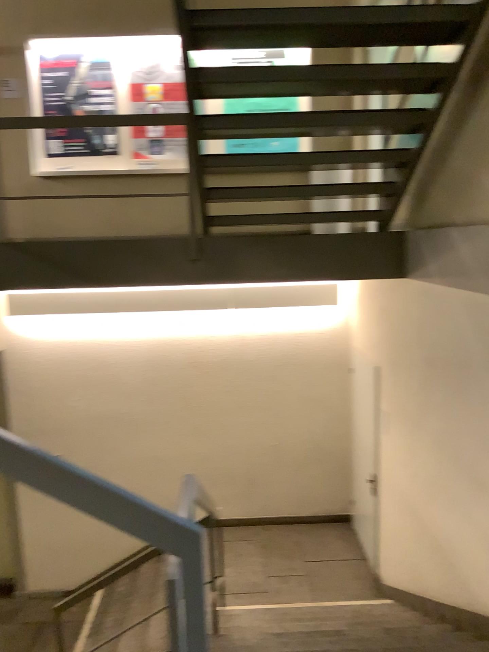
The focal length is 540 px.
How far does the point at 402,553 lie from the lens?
11.9ft

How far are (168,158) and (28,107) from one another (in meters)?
1.02

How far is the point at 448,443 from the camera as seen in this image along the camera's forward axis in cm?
385

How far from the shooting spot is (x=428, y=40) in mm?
2609

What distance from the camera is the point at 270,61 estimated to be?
284cm

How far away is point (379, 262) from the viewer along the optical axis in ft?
13.4

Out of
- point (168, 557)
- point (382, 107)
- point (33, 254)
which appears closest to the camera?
point (168, 557)

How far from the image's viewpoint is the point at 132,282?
4.03m

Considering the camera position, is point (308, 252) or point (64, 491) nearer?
point (64, 491)

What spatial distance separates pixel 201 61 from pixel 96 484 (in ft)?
7.59

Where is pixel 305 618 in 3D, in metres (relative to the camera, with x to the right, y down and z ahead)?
(0.41, 1.97, 3.56)

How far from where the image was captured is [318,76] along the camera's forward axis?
9.32 ft

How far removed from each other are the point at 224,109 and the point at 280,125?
34 centimetres

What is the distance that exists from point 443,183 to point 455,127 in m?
0.47

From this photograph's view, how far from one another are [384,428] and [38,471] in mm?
3147

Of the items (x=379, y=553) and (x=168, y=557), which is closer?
(x=168, y=557)

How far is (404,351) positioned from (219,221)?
1.62 meters

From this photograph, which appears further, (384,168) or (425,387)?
(425,387)

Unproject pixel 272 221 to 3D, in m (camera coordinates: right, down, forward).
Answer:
(0.22, -0.72, 4.03)

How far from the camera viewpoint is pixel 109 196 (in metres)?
4.02

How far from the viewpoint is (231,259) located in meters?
4.13

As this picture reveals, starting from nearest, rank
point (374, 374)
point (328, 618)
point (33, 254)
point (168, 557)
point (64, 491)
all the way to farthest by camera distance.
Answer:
point (64, 491) → point (168, 557) → point (328, 618) → point (33, 254) → point (374, 374)

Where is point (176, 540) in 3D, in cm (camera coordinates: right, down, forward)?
(-16, 52, 127)
